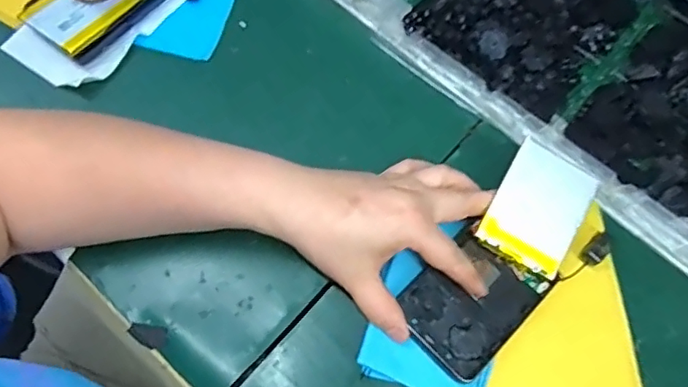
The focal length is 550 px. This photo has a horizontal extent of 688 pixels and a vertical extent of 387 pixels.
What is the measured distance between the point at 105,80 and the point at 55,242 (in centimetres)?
14.4

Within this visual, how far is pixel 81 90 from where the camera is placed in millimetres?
432

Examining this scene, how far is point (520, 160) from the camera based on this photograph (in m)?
0.392

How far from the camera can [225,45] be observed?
461mm

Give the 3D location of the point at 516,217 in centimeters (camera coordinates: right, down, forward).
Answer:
(11.9, 1.7, 38.7)

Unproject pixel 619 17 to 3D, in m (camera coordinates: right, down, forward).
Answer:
(0.224, -0.143, 0.464)

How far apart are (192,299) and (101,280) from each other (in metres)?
0.069

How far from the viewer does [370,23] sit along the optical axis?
0.466m

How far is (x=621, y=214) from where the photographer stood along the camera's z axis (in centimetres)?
42.3

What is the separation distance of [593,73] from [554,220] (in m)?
0.140

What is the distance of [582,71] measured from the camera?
17.72 inches

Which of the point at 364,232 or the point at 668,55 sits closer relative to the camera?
the point at 364,232

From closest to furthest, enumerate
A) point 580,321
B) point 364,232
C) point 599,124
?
point 364,232 → point 580,321 → point 599,124

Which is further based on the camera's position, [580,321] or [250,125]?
[250,125]

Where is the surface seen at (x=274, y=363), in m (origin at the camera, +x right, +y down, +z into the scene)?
(-0.048, 0.116, 0.372)

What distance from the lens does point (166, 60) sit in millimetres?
447

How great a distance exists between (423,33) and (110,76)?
0.252 meters

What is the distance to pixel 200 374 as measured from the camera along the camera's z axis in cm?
36.9

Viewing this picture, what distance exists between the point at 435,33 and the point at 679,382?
0.994ft

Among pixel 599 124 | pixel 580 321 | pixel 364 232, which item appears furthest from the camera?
pixel 599 124

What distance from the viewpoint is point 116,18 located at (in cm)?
44.4

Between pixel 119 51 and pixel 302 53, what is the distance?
0.149 meters

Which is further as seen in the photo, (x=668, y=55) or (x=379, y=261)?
(x=668, y=55)
